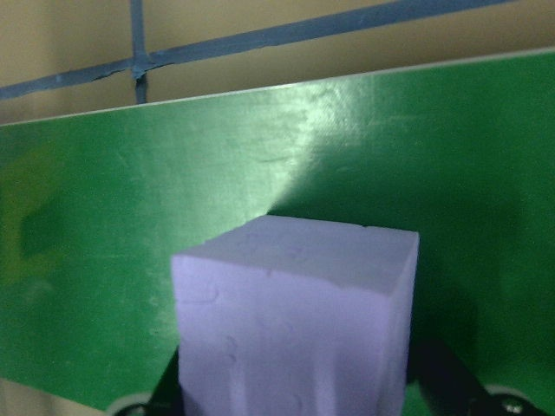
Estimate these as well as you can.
Tell me the distance from the viewpoint to the point at (83, 89). 28.0 centimetres
Find the distance between the point at (46, 199) and the point at (493, 160). 20.7 centimetres
Between the point at (504, 363) and the point at (8, 271), which is nearer the lens? the point at (504, 363)
Range to the point at (293, 179)? 15.1 centimetres
